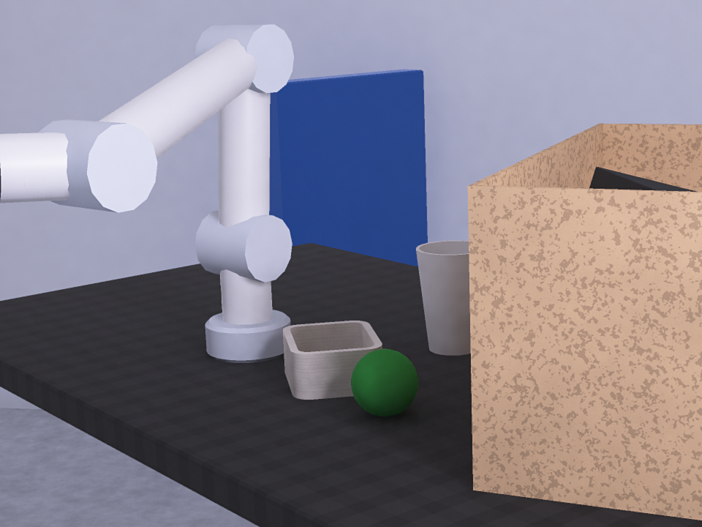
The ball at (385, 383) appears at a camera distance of 1.05 meters.
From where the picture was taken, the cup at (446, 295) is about 1.23 meters away.
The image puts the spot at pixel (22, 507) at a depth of 3.19 meters.
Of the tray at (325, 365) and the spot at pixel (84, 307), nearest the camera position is the tray at (325, 365).
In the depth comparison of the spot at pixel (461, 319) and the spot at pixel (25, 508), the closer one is the spot at pixel (461, 319).
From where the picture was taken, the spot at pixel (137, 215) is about 3.73 meters away.
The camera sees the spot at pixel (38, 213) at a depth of 3.80 meters.
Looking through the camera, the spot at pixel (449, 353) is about 1.25 meters away.
